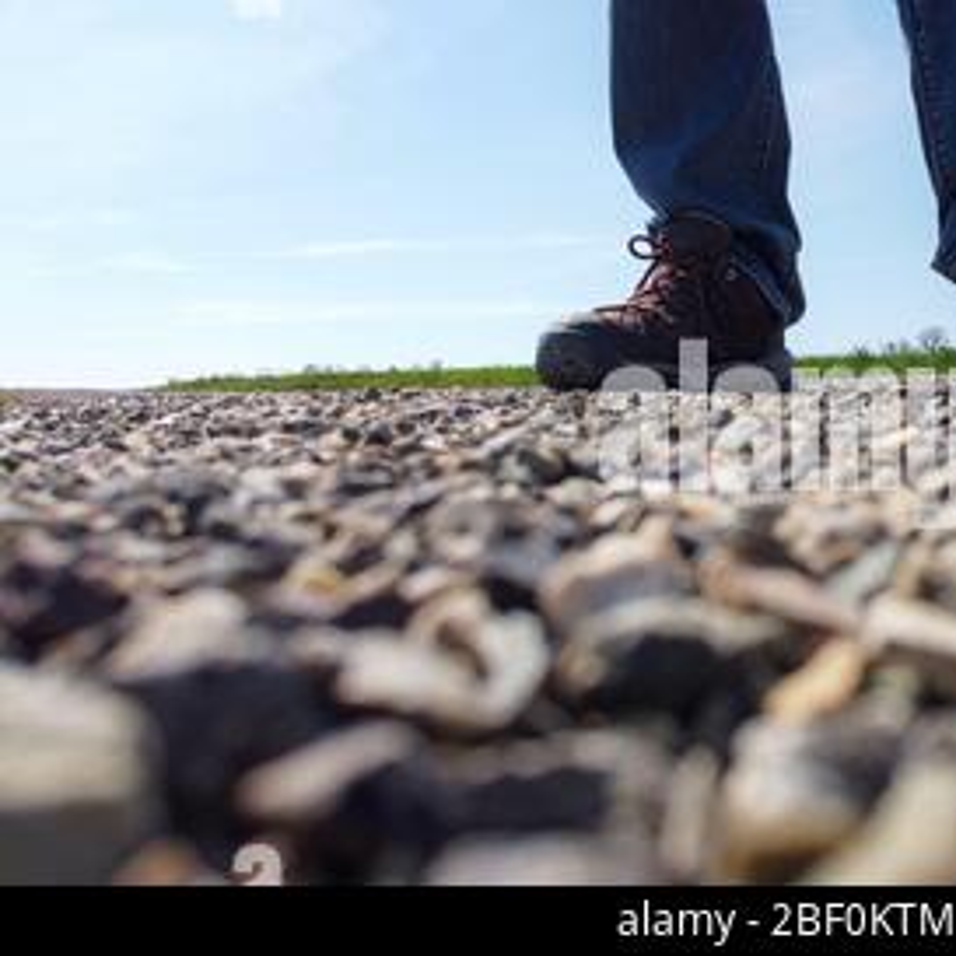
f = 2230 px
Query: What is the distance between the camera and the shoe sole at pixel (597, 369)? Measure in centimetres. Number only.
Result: 198.0
